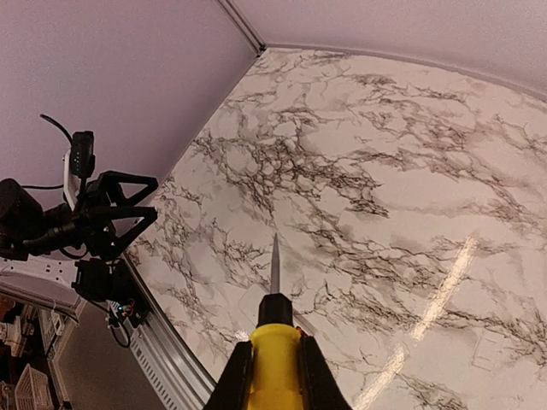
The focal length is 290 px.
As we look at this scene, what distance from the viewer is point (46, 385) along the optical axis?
89.1 centimetres

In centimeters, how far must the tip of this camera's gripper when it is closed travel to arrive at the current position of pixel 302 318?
34.5

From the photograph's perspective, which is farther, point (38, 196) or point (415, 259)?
point (38, 196)

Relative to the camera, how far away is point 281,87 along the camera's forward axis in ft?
2.189

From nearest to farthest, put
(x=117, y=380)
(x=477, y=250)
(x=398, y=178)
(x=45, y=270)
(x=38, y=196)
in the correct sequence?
(x=477, y=250), (x=398, y=178), (x=45, y=270), (x=117, y=380), (x=38, y=196)

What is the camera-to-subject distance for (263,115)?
65.4cm

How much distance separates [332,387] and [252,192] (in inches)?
20.23

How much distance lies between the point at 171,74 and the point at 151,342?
2.194 feet

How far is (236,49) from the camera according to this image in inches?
32.52

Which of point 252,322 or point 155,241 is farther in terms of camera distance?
point 155,241

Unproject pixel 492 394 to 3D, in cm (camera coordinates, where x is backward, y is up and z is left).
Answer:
(-23.3, -23.5, -27.7)

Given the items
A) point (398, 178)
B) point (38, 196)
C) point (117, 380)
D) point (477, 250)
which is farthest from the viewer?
point (38, 196)

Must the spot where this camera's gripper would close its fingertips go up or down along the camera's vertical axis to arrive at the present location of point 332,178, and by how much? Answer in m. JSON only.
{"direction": "up", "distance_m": 0.092}

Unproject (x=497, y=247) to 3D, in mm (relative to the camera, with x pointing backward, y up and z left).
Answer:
(-307, -59, -308)

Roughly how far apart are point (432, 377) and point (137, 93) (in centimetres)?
84.0

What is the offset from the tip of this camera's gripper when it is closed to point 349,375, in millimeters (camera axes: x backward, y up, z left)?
(-248, -182, -110)

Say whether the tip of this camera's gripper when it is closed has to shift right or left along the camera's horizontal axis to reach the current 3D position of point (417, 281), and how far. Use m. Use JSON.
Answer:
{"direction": "right", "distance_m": 0.200}

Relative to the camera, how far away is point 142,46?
63.6 centimetres

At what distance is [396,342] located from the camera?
33.2cm

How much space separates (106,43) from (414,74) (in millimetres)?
695

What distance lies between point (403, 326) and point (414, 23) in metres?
0.522

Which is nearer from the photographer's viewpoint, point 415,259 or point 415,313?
point 415,313

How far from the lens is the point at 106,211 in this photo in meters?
0.295

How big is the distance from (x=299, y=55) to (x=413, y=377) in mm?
729

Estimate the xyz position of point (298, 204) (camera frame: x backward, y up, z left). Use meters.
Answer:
(-0.504, -0.003, -0.054)

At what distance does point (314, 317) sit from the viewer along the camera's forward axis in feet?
1.333

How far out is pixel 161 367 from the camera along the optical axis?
50.1 cm
